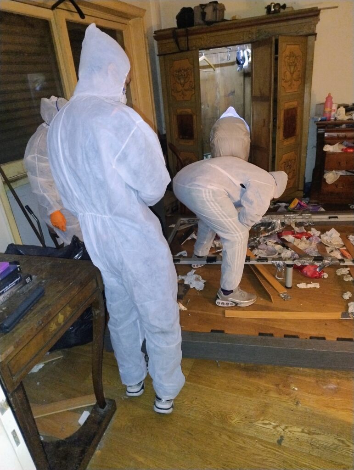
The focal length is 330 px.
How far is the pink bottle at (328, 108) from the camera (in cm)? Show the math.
Edges: (329, 93), (326, 120)
Real span: about 31.2 cm
Span in the image = sqrt((329 - 326)^2 + (120 - 93)^2) = 27 px
Depth = focal length * real span / span in the image = 330 * 31.2 / 27 = 381.3 cm
